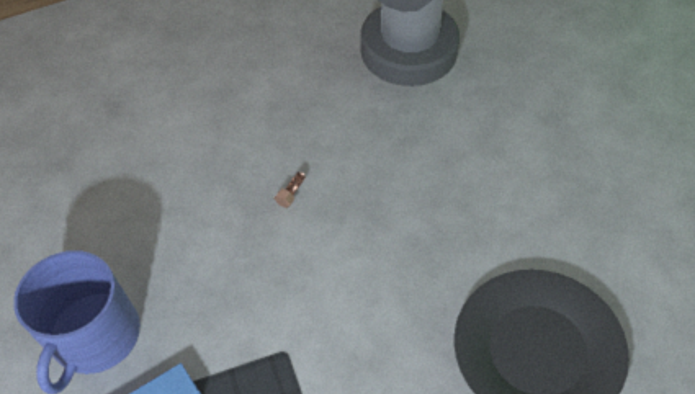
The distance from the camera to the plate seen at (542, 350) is 696 mm.
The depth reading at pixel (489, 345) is 700 mm.
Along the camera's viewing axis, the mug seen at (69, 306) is 738 mm out.
